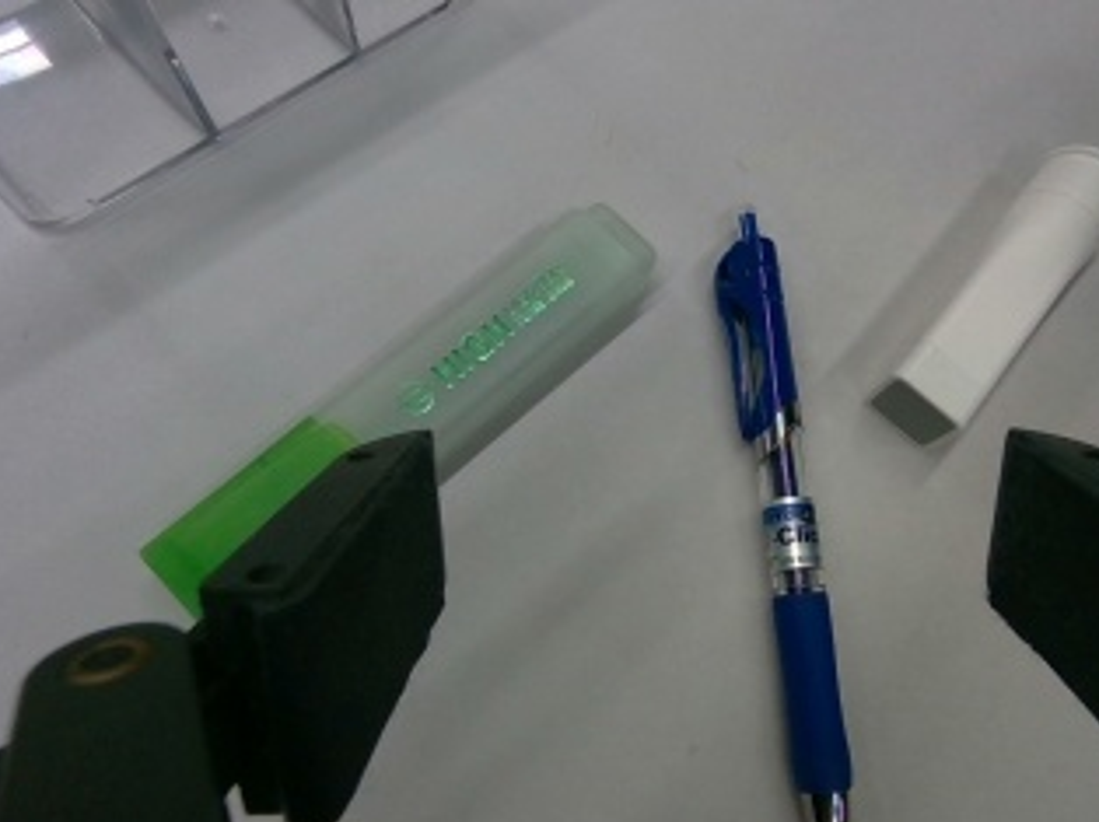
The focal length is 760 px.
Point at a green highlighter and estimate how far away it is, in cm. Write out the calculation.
Pixel: (463, 376)
Endpoints: (368, 368), (454, 474)
Apparent size = √((454 - 368)² + (474 - 368)²) = 136 px
True size ≈ 2.8 cm
Depth = focal length · true size / apparent size = 760 · 2.8 / 136 = 15.6 cm
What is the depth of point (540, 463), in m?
0.17
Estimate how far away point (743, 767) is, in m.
0.15
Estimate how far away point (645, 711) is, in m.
0.15
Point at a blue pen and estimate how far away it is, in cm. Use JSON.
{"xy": [747, 278], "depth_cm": 18.2}
